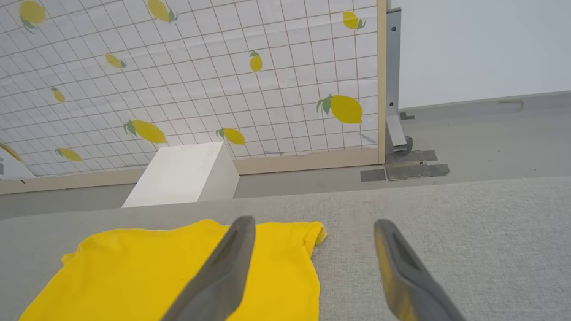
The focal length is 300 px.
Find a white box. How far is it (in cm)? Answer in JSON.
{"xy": [181, 176], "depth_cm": 81.6}
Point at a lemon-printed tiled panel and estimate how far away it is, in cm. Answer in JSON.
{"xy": [157, 70], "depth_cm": 75.4}
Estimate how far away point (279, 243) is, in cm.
32.3
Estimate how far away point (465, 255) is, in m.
0.283
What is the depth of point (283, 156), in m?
0.920
